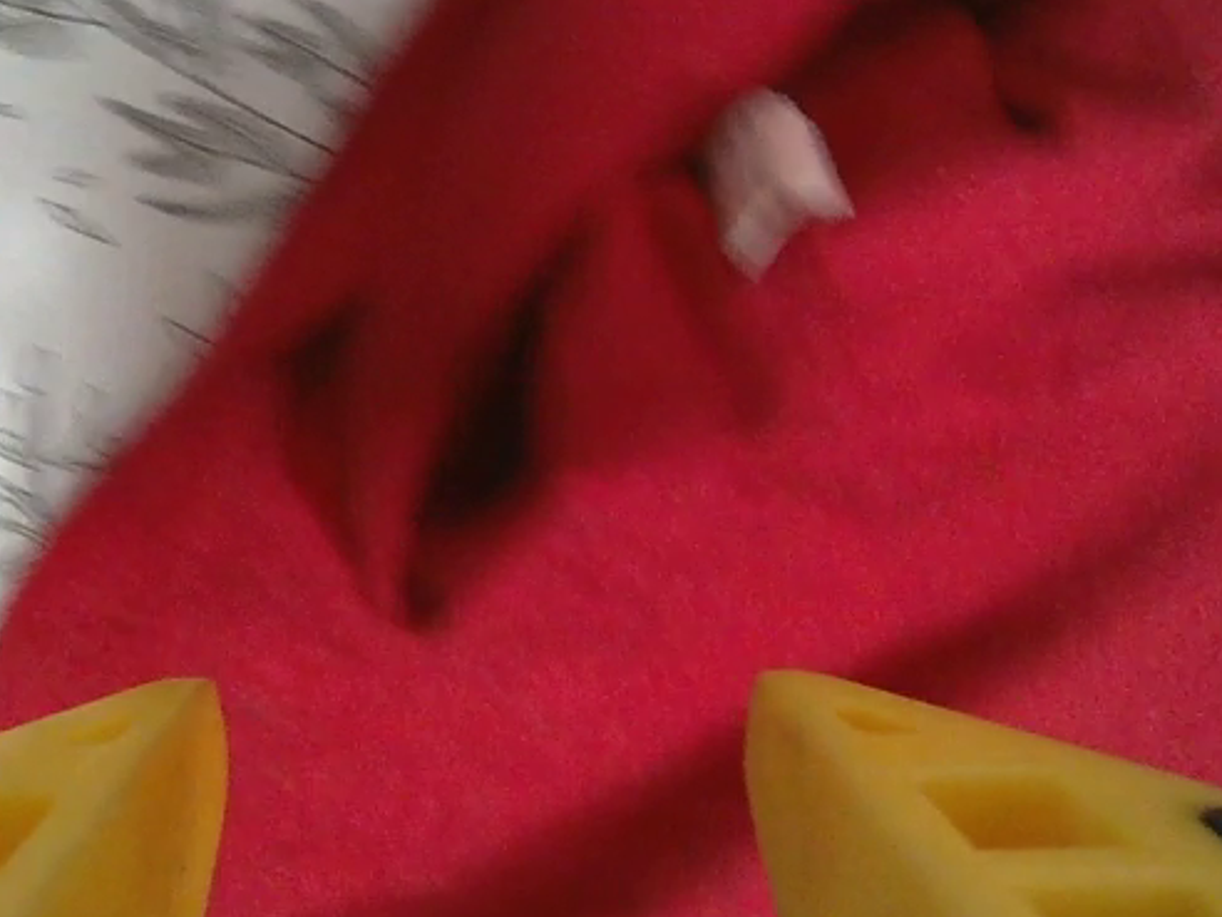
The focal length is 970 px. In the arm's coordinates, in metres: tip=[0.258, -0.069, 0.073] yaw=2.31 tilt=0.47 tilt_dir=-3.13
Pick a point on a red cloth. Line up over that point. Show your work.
Red cloth: pixel (505, 480)
Going straight down, the gripper lands at: (370, 564)
Error right in the image ≈ 0.020 m
Error up in the image ≈ 0.012 m
Image right, in the arm's axes = (cos(yaw), sin(yaw)) = (cos(2.31), sin(2.31)) = (-0.674, 0.739)
Image up, in the arm's axes = (-sin(yaw), cos(yaw)) = (-0.739, -0.674)
Move = error right * image right + error up * image up = 0.020 * (-0.674, 0.739) + 0.012 * (-0.739, -0.674) = (-0.022, 0.007) m
New position = tip + move = (0.258, -0.069) + (-0.022, 0.007) = (0.236, -0.062) m
Length of the move = sqrt((-0.022)^2 + 0.007^2) = 0.023 m
Lined up already (within 0.02 m)? 0.023 >= 0.02, so no
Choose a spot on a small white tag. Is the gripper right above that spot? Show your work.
Small white tag: pixel (771, 170)
Going straight down, the gripper lands at: (370, 564)
Error right in the image ≈ 0.051 m
Error up in the image ≈ 0.055 m
Image right, in the arm's axes = (cos(yaw), sin(yaw)) = (cos(2.31), sin(2.31)) = (-0.674, 0.739)
Image up, in the arm's axes = (-sin(yaw), cos(yaw)) = (-0.739, -0.674)
Move = error right * image right + error up * image up = 0.051 * (-0.674, 0.739) + 0.055 * (-0.739, -0.674) = (-0.075, 0.001) m
New position = tip + move = (0.258, -0.069) + (-0.075, 0.001) = (0.183, -0.068) m
Length of the move = sqrt((-0.075)^2 + 0.001^2) = 0.075 m
Lined up (within 0.02 m)? 0.075 >= 0.02, so no
